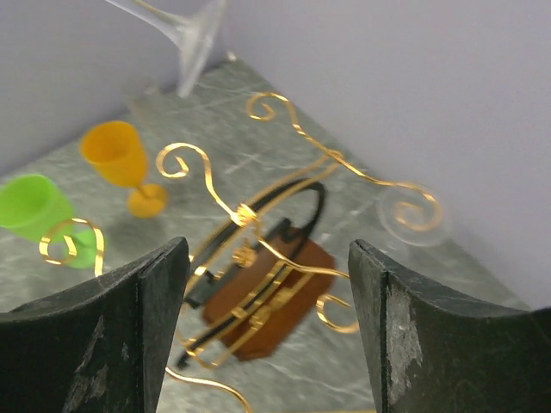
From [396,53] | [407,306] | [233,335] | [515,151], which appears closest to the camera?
[407,306]

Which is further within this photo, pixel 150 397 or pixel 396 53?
pixel 396 53

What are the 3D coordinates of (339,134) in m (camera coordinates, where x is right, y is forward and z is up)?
(0.117, 0.688, 0.141)

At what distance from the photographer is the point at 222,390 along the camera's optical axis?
0.478m

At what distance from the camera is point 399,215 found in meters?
0.324

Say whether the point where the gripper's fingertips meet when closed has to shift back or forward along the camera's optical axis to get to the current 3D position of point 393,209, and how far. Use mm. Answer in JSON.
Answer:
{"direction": "forward", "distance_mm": 177}

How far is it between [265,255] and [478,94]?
14.82 inches

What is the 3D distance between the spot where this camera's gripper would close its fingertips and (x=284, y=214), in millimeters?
470

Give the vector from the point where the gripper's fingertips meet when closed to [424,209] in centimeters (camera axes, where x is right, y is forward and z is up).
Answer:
(13.9, 17.2, 1.2)

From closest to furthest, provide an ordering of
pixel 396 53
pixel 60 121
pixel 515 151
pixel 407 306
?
1. pixel 407 306
2. pixel 515 151
3. pixel 396 53
4. pixel 60 121

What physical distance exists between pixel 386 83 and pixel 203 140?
1.260 ft

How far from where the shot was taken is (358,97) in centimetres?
57.9

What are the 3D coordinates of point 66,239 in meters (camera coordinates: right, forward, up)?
(-0.331, 0.516, -0.055)

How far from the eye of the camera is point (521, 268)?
49.5cm

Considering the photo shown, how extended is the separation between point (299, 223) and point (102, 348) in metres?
0.541

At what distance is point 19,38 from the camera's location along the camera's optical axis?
569mm

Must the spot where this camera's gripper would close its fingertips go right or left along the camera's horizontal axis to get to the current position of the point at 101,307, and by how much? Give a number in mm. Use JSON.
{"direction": "left", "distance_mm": 37}

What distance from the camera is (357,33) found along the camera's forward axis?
49.9 cm

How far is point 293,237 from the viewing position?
447 millimetres

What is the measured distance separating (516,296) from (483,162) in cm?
24.6

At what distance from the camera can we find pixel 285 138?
2.331ft

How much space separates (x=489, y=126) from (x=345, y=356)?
36.8 centimetres

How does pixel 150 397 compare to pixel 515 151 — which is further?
pixel 515 151

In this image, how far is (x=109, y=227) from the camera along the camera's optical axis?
0.613 m

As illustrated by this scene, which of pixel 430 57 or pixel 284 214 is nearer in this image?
pixel 430 57

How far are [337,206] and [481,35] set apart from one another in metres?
0.343

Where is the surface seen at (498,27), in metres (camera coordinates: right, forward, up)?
(0.221, 0.341, 0.179)
